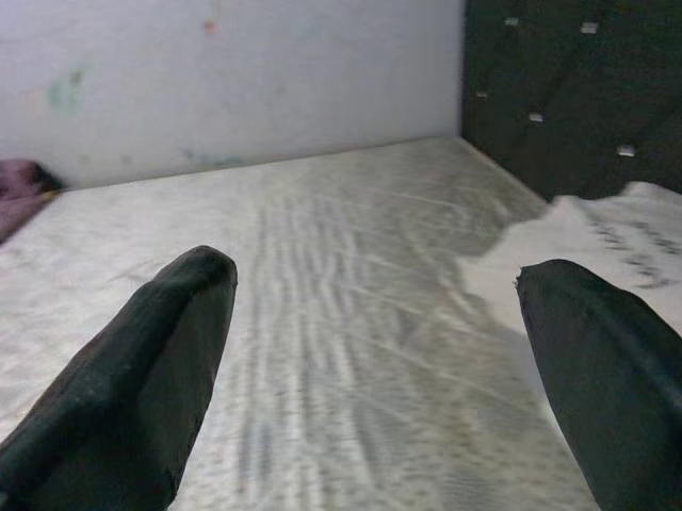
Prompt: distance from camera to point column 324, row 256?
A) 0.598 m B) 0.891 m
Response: B

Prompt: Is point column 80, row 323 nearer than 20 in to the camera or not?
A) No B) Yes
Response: A

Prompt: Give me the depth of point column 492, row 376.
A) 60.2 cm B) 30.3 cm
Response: A

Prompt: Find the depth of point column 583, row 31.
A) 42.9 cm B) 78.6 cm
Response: B

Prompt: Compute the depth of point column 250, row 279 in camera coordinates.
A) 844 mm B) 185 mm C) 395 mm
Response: A

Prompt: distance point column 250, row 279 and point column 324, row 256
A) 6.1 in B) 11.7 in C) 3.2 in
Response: A

